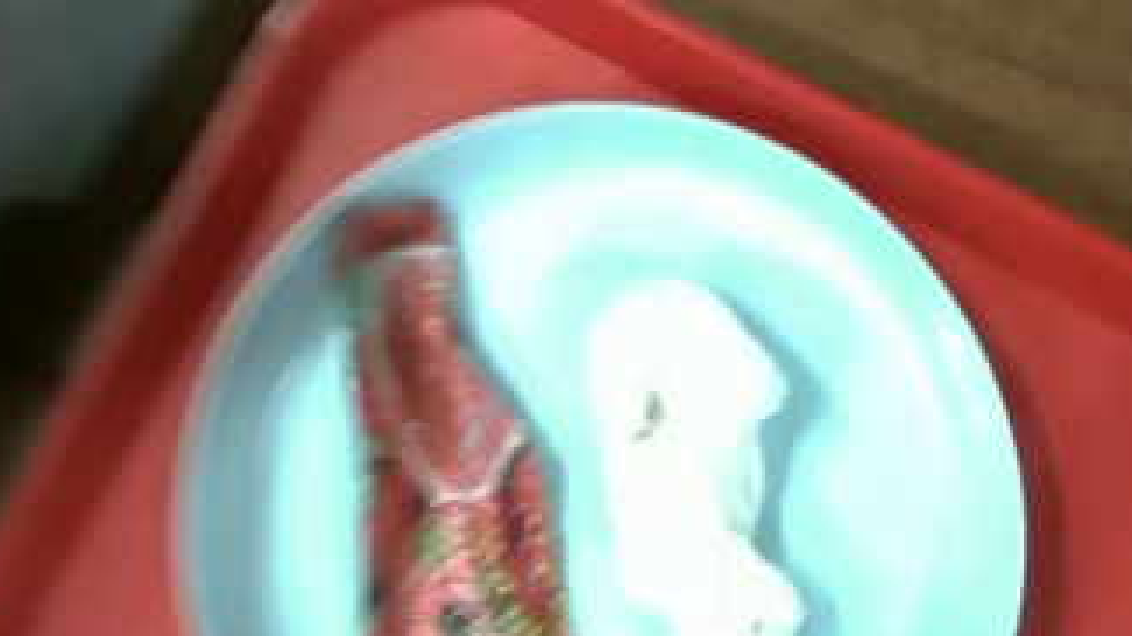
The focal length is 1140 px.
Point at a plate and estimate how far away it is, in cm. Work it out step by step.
Pixel: (599, 193)
Opposite edges: (179, 511), (1021, 511)
Apparent size = 1021 - 179 = 842 px
Actual size ~ 18.5 cm
Depth = focal length * actual size / apparent size = 1140 * 18.5 / 842 = 25.0 cm
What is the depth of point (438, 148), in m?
0.26
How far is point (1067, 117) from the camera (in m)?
0.26
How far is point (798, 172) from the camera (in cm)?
24.4
